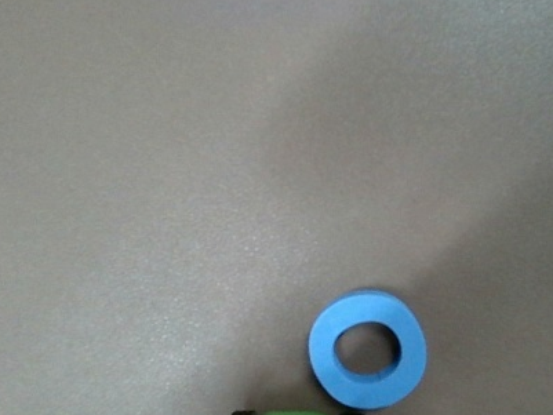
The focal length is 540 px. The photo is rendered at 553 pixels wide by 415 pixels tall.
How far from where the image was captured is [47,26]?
167 mm

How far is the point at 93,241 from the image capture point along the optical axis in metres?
0.17

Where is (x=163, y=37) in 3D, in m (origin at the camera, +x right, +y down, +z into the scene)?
(-0.032, -0.048, 0.161)

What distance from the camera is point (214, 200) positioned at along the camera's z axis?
15.8 cm

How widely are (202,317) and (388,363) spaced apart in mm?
56

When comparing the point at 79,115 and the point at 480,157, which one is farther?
the point at 79,115

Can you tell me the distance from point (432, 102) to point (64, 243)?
0.12m

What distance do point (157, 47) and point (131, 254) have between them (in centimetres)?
6.0

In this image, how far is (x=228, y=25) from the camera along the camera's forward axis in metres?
0.16

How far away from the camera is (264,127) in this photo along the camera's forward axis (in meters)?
0.16

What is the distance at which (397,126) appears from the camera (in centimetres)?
14.9

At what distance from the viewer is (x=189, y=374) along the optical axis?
0.524 ft

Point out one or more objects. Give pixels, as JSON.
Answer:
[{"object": "blue ring letter", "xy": [368, 352]}]

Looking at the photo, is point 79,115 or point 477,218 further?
point 79,115

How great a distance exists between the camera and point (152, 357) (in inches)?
6.36

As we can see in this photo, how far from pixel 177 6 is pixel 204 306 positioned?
8.6 cm

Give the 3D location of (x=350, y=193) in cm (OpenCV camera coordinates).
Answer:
(2.1, -0.4, 15.1)
